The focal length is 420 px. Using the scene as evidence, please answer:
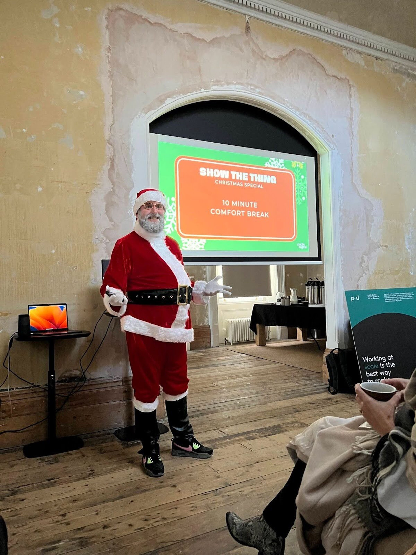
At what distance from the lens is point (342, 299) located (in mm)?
3867

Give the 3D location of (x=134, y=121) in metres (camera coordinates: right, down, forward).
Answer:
(-0.51, -1.09, 2.93)

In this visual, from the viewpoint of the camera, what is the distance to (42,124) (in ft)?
8.71

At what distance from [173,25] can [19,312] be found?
231 cm

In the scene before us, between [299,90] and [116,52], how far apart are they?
162 centimetres

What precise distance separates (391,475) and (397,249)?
12.1ft

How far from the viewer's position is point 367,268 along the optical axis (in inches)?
158

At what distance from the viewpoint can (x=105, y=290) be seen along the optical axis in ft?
7.22

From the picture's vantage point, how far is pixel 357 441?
103cm

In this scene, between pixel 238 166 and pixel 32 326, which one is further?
pixel 238 166

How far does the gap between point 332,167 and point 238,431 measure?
246 centimetres

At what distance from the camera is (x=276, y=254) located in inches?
143

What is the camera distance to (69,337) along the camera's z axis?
2406mm

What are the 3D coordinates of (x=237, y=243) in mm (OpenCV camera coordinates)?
(238, -276, 3424)

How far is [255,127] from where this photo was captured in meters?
3.59

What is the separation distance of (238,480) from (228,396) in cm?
155

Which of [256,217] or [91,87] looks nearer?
[91,87]

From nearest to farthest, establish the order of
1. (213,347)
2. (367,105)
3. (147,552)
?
(147,552) < (367,105) < (213,347)

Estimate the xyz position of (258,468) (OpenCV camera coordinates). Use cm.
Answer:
(26, 97, 214)

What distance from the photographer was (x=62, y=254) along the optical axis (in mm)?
2688

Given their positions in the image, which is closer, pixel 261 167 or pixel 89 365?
pixel 89 365

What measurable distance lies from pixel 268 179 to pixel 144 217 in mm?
1576

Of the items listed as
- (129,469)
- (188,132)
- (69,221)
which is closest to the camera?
(129,469)
